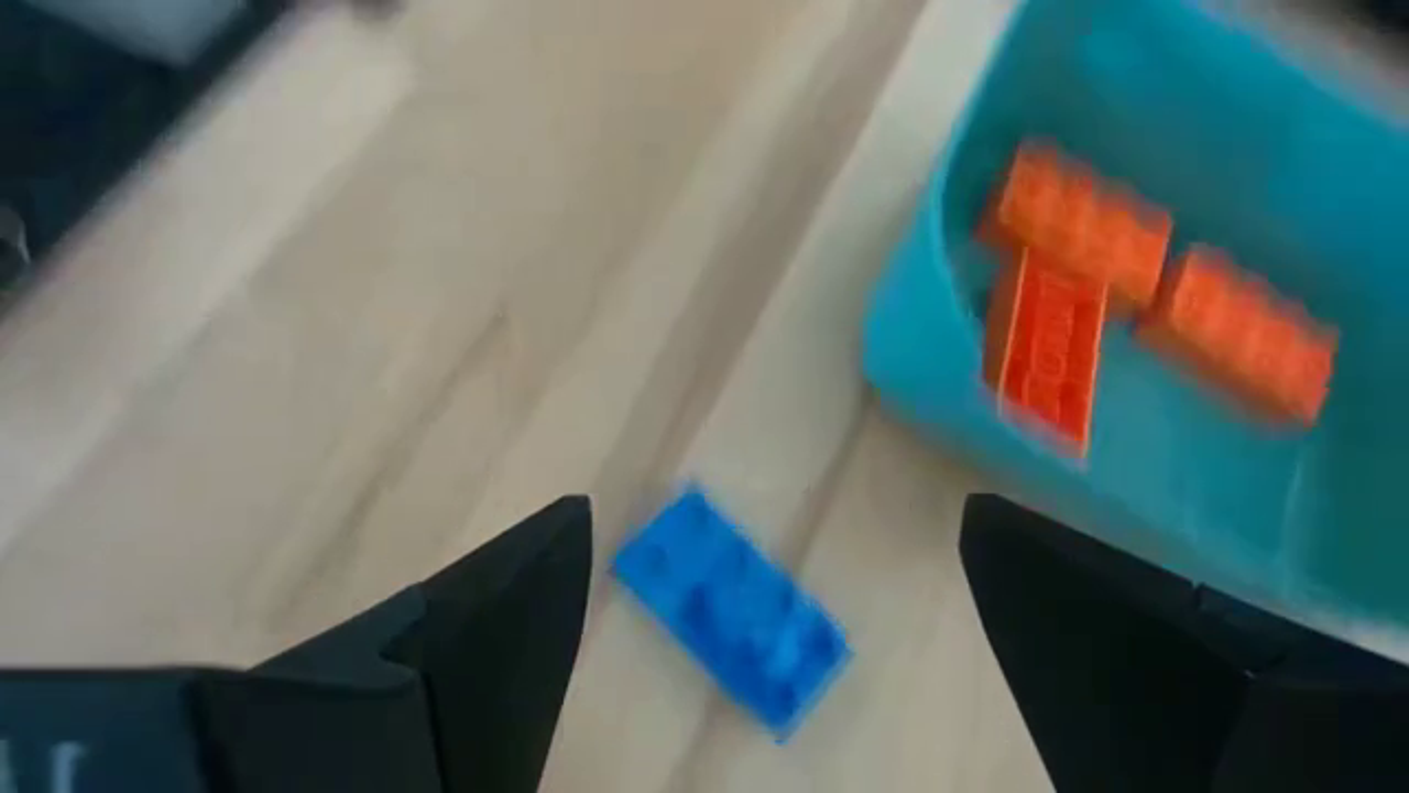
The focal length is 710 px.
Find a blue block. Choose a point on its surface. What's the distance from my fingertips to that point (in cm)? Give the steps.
Where the fingertips would meet: pixel (777, 519), depth ≈ 10.9 cm
Blue block: pixel (729, 611), depth ≈ 18.3 cm
Forward = object depth − fingertip depth = 18.3 − 10.9 = 7.4 cm
Right of the fingertips ≈ -0.5 cm
Down from the fingertips ≈ 3.6 cm
Distance = √(forward² + right² + down²) = √(7.4² + (-0.5)² + 3.6²) = 8.2 cm
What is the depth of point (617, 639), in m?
0.193
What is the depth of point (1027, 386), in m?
0.218
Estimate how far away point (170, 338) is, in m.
0.193
